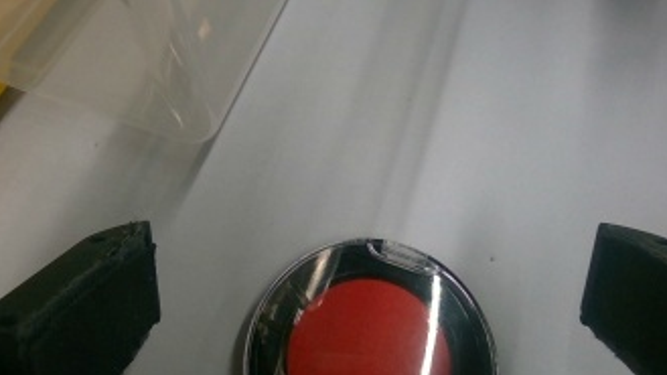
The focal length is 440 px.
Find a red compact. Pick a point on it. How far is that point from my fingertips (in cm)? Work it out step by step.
Where the fingertips would meet: at (368, 238), depth: about 11.4 cm
Red compact: at (369, 369), depth: about 10.9 cm
Forward = object depth - fingertip depth = 10.9 - 11.4 = -0.5 cm
Right of the fingertips: about 0.0 cm
Down from the fingertips: about 3.2 cm
Total distance = sqrt(forward^2 + right^2 + down^2) = sqrt((-0.5)^2 + 0.0^2 + 3.2^2) = 3.2 cm
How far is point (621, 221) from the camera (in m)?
0.135
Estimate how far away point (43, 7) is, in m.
0.154
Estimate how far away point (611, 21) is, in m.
0.170
